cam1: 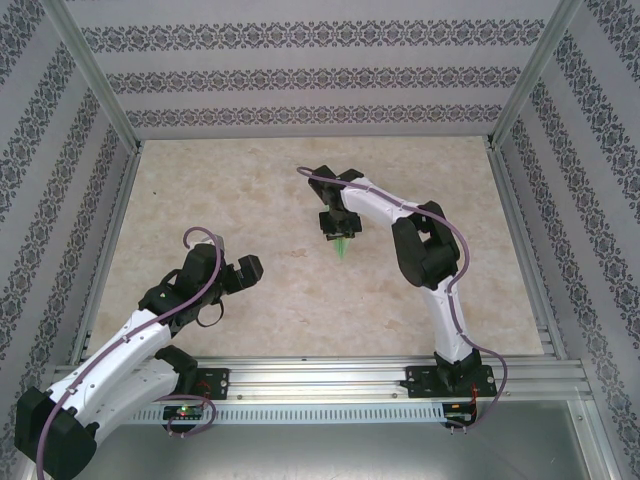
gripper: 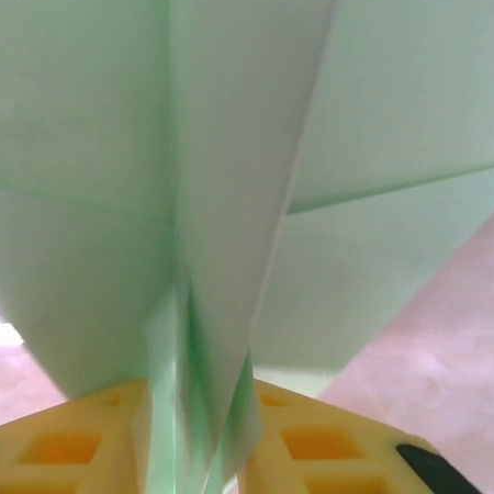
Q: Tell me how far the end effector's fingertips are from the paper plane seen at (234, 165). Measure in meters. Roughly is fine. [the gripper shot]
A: 0.05 m.
